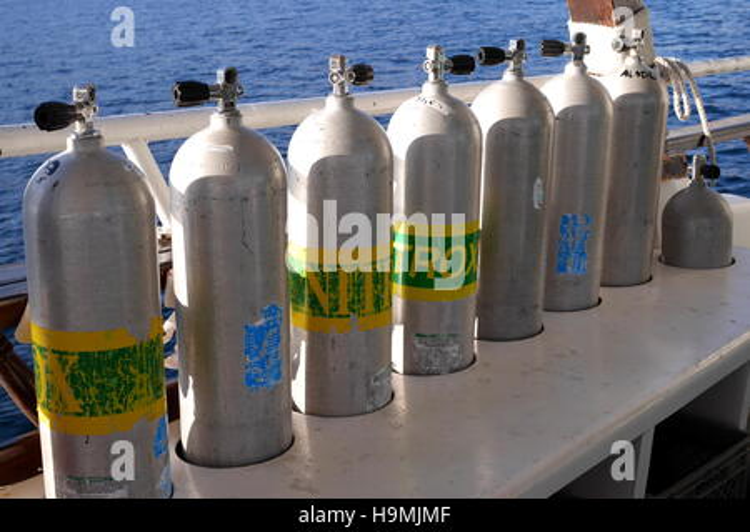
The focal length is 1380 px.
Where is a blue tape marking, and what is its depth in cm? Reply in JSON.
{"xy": [264, 351], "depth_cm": 213.6}
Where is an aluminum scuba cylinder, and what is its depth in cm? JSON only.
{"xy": [94, 316], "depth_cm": 192.7}
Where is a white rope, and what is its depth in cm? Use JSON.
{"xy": [682, 97], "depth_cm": 332.2}
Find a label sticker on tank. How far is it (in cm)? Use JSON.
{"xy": [99, 379], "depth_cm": 194.8}
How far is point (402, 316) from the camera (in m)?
2.50
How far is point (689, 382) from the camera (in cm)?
253.6
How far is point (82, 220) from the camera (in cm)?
188.8
